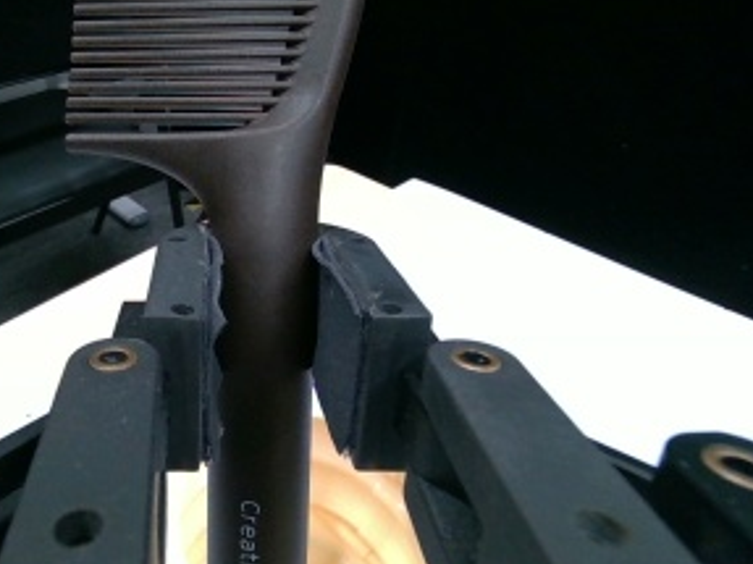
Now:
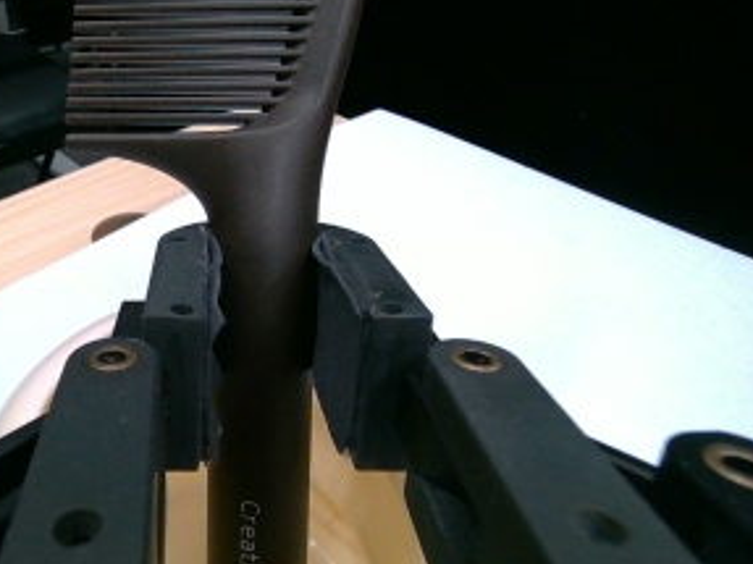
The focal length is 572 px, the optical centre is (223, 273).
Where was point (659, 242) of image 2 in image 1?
[665, 305]
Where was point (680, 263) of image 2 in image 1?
[682, 326]
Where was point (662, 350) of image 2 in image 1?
[655, 410]
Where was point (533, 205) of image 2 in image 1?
[549, 272]
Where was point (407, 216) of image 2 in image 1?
[434, 287]
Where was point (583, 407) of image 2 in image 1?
hidden
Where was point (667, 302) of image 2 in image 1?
[665, 364]
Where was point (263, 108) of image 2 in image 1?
moved
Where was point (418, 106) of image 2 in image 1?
[457, 142]
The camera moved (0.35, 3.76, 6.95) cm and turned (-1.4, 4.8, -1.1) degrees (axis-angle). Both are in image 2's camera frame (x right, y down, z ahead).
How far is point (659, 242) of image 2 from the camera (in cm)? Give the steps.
In image 1: (665, 305)
Lens distortion: small
Corrected for the turn = (665, 305) rotated by (1.4, -4.8, 1.1) degrees = (592, 297)
Parallax in x = 592 - 659 = -67 px
Pixels from centre = 592 - 223 = 369 px
Depth = (focal length · move right - pixels from centre · move ahead) / parallax = (572 · 0.35 - 369 · 6.95) / (-67) = (200.2 - 2564.55) / (-67) = -2364.35 / (-67) = 35.3 cm
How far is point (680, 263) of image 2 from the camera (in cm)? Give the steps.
In image 1: (682, 326)
Lens distortion: small
Corrected for the turn = (682, 326) rotated by (1.4, -4.8, 1.1) degrees = (606, 317)
Parallax in x = 606 - 680 = -74 px
Pixels from centre = 606 - 223 = 383 px
Depth = (focal length · move right - pixels from centre · move ahead) / parallax = (572 · 0.35 - 383 · 6.95) / (-74) = (200.2 - 2661.85) / (-74) = -2461.65 / (-74) = 33.3 cm
